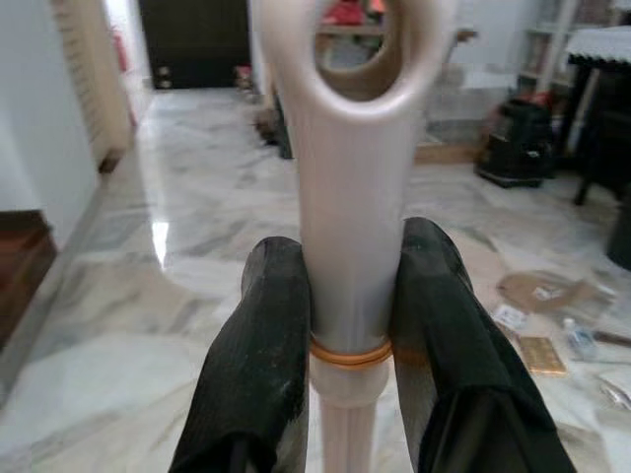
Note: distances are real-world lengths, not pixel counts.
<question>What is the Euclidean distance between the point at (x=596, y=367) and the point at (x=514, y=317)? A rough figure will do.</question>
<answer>23 cm</answer>
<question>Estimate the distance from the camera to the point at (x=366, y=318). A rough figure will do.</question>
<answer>9 cm</answer>
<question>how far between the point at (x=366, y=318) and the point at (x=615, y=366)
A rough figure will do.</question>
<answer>132 cm</answer>
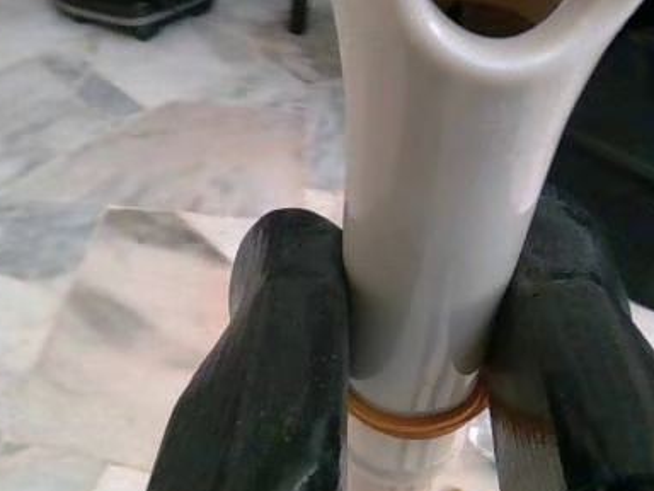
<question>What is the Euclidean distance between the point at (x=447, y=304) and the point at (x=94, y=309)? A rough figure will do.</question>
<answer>98 cm</answer>
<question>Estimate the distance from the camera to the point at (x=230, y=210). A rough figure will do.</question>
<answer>115 cm</answer>
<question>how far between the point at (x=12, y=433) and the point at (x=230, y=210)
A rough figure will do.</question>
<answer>46 cm</answer>
